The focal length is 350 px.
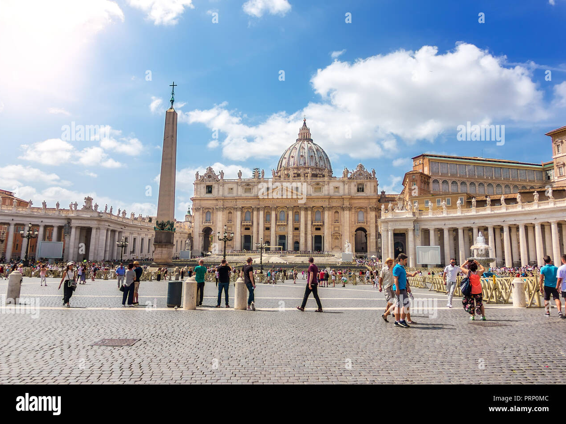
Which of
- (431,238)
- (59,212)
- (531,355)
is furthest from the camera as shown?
(59,212)

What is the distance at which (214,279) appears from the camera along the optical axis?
2441cm

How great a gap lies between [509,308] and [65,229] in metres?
52.6

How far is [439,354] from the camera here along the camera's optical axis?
545cm

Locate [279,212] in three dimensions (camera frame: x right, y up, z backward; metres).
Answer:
(-0.66, -0.15, -73.44)

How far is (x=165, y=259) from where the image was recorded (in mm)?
23812

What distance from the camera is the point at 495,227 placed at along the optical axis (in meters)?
34.9

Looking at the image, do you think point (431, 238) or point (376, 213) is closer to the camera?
point (431, 238)

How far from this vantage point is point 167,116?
2261cm

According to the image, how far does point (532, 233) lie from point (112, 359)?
4039cm

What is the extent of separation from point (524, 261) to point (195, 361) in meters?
35.2

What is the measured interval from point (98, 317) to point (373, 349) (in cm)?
668

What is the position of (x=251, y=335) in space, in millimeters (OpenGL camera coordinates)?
(-609, -2388, -6752)

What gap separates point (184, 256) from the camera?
4716cm

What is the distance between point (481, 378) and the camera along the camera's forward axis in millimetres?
4380

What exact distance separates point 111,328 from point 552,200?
34.6 meters

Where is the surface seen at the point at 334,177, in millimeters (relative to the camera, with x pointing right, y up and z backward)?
(10885, 7269, -74023)

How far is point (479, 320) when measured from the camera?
8.48 meters

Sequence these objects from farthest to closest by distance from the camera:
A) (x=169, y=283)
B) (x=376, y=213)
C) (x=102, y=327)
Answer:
1. (x=376, y=213)
2. (x=169, y=283)
3. (x=102, y=327)

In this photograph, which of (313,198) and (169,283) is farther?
(313,198)

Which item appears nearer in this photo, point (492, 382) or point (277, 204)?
point (492, 382)

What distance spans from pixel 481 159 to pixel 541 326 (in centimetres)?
6174
